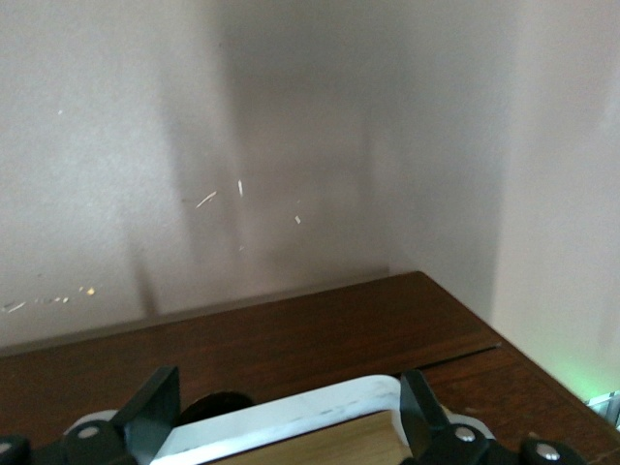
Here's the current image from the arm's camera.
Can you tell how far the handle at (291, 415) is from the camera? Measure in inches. 5.3in.
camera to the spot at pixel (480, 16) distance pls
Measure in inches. 10.3in.
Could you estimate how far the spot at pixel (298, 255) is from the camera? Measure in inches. 11.2in.
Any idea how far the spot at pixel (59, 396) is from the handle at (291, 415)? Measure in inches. 5.8in.
